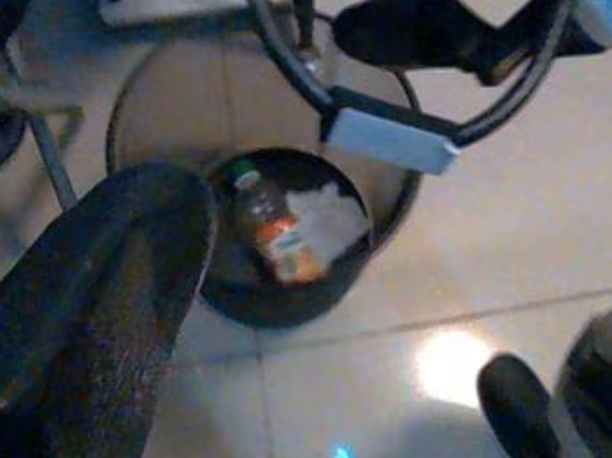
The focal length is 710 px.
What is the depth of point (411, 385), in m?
0.714
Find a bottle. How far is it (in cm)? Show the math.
Location: (265, 218)
Opposite edges: (233, 165), (299, 283)
Size in the image = √((299 − 233)² + (283 − 165)²) = 135 px
Actual size ≈ 14.0 cm
Depth = focal length × actual size / size in the image = 710 × 14.0 / 135 = 73.6 cm
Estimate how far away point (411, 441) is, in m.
0.692
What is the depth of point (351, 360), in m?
0.717
